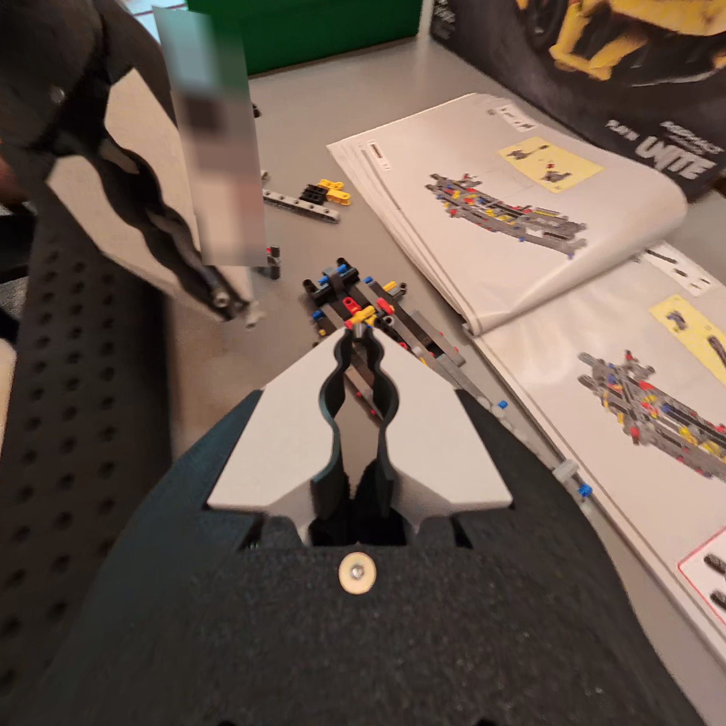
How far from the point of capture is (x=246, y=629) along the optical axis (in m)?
0.044

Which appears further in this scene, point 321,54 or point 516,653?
point 321,54

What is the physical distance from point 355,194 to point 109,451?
0.940ft

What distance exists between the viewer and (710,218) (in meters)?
0.265

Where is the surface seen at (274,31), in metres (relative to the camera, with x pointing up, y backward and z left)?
(0.390, -0.359, 0.104)

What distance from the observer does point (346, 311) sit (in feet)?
0.773

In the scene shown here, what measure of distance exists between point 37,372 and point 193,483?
9.26 inches

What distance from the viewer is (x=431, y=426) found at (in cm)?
8.3

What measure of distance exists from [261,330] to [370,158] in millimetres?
219

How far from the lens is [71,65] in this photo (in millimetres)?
126

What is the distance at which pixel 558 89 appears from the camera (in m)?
0.311

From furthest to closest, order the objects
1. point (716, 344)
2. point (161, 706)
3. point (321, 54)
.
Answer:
1. point (321, 54)
2. point (716, 344)
3. point (161, 706)

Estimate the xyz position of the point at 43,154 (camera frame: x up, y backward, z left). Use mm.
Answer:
(94, -137, 144)

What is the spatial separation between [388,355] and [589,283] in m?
0.219

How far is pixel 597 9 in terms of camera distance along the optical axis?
0.850ft

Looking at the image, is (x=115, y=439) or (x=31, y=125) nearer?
(x=31, y=125)

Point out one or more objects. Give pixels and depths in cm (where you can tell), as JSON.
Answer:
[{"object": "open instruction booklet", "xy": [511, 220], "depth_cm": 26.1}, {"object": "grey table", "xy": [299, 98], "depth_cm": 36.7}, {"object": "green bin", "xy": [307, 27], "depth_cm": 36.6}, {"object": "small grey pin", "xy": [358, 329]}]

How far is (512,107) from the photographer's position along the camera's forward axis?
0.339 metres
